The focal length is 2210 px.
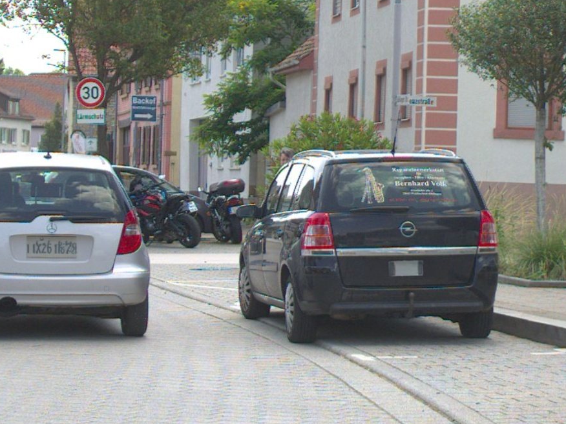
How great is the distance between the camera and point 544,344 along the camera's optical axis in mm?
18153

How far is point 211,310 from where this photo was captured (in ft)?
74.2

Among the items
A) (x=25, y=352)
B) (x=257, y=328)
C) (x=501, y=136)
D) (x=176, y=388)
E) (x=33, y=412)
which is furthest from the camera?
(x=501, y=136)

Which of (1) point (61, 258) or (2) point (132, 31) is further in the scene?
(2) point (132, 31)

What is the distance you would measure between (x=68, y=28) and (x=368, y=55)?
26.7 ft

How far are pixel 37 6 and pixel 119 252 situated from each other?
90.1ft

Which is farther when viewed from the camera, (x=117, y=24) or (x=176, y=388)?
(x=117, y=24)

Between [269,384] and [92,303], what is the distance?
3.43 m

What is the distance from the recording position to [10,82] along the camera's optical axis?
143ft

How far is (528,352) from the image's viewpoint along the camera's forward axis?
17483 mm

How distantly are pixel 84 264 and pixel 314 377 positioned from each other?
130 inches

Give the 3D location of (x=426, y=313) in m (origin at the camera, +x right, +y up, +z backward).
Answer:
(1.15, -0.81, -17.88)

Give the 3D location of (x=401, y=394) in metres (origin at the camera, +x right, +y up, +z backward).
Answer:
(0.77, -1.18, -14.42)

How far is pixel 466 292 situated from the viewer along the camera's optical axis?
58.8 ft

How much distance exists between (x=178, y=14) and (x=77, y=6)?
1916mm

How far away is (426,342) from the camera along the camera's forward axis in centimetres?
1826

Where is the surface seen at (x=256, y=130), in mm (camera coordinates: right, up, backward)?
(-740, 2262, -61828)

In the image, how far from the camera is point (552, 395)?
559 inches

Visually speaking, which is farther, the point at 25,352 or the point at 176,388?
the point at 25,352

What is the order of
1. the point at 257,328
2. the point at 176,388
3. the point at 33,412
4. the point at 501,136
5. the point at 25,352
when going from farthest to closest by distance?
the point at 501,136, the point at 257,328, the point at 25,352, the point at 176,388, the point at 33,412

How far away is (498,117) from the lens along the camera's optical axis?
42174 mm

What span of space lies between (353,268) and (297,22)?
147 feet

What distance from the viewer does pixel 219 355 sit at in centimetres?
1759
